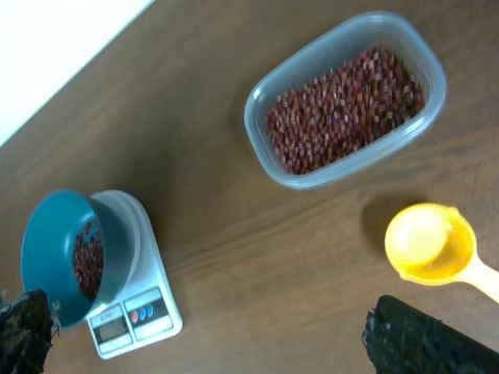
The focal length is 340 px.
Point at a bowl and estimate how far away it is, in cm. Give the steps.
Location: (377, 29)
Opposite edges: (307, 45), (379, 160)
Span in pixels = sqrt((379 - 307)**2 + (160 - 45)**2) = 136 px
True span ~ 12.3 cm
Distance = focal length * true span / span in pixels = 340 * 12.3 / 136 = 30.8 cm
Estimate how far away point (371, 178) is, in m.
0.34
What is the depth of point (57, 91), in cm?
65.1
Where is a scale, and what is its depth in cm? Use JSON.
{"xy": [132, 321], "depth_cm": 44.8}
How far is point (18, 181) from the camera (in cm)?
68.2
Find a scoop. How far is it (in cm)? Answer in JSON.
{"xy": [430, 237], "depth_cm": 27.9}
